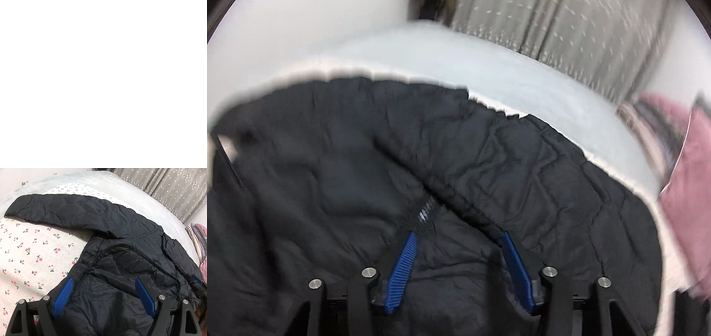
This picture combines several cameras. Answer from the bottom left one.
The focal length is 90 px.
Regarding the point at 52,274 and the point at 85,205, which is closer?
the point at 52,274

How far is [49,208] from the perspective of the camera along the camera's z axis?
0.222 meters

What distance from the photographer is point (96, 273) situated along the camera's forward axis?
148 mm

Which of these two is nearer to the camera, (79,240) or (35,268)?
(35,268)

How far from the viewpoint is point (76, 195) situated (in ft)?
0.928

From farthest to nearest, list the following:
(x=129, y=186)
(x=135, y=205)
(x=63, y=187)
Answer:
(x=129, y=186)
(x=135, y=205)
(x=63, y=187)

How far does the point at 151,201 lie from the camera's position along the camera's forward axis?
786 millimetres

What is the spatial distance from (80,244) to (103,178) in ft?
2.709

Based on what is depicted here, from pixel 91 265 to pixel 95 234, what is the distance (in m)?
0.087

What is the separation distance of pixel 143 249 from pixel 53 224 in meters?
0.237

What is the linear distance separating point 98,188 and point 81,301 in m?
0.572

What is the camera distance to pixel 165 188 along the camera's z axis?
1433mm

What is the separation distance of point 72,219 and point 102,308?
0.200m

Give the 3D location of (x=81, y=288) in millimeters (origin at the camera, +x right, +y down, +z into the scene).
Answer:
(-33, 55, 132)

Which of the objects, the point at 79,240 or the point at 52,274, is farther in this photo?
the point at 79,240

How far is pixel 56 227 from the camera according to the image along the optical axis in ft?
0.705

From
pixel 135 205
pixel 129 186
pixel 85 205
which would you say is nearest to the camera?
pixel 85 205

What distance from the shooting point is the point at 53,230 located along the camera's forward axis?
0.207 meters

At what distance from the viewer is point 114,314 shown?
0.383 ft

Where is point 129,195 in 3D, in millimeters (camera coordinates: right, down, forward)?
(201, -437, 607)

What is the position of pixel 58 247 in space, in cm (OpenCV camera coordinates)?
(-9.8, -1.1, 18.7)

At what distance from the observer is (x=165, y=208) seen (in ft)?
3.213

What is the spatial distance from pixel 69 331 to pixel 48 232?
209 millimetres
